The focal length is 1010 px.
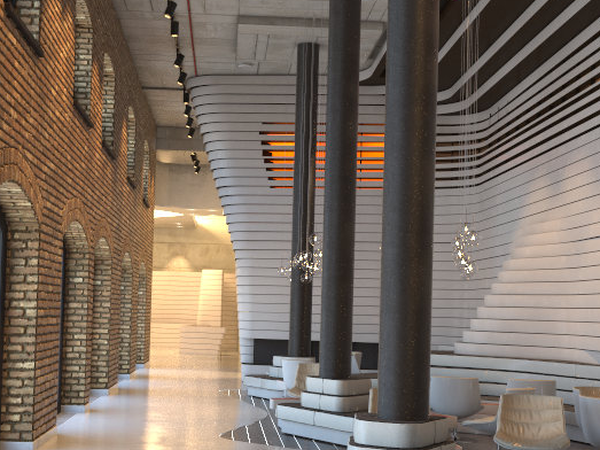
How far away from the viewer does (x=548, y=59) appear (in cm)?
1564

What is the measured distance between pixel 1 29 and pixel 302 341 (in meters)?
9.68

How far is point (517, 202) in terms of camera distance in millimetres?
16500

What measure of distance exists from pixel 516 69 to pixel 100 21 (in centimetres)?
656

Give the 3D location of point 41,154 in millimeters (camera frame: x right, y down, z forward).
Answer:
(-2560, -696, 10022)

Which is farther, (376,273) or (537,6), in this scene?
(376,273)

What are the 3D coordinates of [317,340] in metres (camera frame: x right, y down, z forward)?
(0.34, 2.30, 20.05)

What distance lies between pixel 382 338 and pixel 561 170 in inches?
313

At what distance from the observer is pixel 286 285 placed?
20.3 metres

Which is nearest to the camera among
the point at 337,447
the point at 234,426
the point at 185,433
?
the point at 337,447

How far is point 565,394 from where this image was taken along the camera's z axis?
1294 centimetres

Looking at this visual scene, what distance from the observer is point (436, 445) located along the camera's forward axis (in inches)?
283

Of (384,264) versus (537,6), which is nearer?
(384,264)

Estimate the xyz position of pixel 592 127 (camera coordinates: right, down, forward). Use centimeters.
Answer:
(381, -125, 1339)

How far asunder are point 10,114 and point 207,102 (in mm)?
11966

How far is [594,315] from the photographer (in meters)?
12.9

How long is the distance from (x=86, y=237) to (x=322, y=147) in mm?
7696

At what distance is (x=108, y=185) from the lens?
15785 millimetres

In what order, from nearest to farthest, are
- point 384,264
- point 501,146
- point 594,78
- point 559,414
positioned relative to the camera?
point 384,264 → point 559,414 → point 594,78 → point 501,146

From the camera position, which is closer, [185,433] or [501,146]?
[185,433]

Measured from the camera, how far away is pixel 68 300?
13.7m

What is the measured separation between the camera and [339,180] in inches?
461

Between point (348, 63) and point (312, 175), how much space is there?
5.44 m
